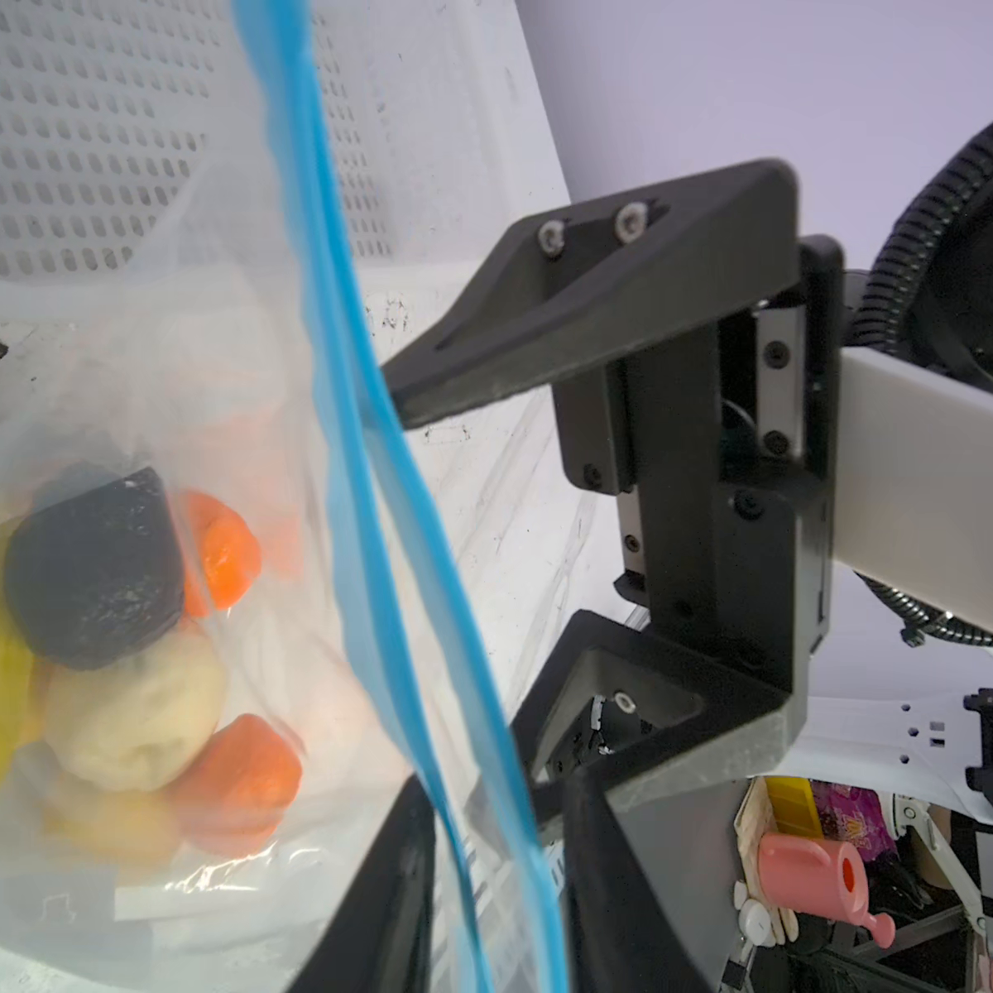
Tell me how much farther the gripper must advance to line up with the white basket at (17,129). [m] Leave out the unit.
0.271
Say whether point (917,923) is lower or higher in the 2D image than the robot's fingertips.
lower
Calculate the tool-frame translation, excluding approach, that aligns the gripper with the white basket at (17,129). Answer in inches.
left by 9.6, up by 4.5
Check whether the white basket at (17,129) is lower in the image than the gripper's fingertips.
no
